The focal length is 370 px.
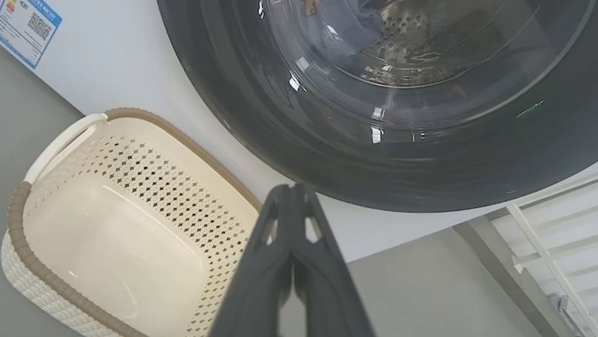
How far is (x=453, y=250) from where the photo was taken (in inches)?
50.53

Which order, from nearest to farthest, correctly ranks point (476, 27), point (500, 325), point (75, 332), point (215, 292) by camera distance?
point (476, 27)
point (75, 332)
point (215, 292)
point (500, 325)

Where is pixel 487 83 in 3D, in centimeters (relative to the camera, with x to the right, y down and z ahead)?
(18.6, -8.3, 35.0)

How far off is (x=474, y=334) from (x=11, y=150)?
3.967 feet

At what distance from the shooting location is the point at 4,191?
0.415 meters

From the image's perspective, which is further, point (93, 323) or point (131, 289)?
point (131, 289)

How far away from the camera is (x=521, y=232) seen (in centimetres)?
140.7

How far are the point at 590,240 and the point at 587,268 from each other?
0.176m

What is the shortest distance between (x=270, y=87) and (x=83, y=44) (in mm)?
241

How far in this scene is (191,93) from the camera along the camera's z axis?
43.2cm

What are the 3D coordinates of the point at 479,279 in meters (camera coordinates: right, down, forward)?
(0.648, 0.397, 1.341)

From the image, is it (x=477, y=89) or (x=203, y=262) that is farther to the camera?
(x=203, y=262)

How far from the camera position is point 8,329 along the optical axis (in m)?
0.371

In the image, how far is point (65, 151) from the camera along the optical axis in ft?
1.219

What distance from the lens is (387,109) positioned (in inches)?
16.21

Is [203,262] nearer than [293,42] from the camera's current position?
No

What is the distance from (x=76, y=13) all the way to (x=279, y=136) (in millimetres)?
269

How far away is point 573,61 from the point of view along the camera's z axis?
0.298 meters

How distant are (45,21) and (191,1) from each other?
218mm

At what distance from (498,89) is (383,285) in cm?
63.7

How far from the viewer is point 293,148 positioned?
399mm

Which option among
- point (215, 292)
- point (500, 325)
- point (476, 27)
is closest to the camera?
point (476, 27)

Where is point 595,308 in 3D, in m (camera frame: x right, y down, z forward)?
(1.177, 0.555, 1.466)
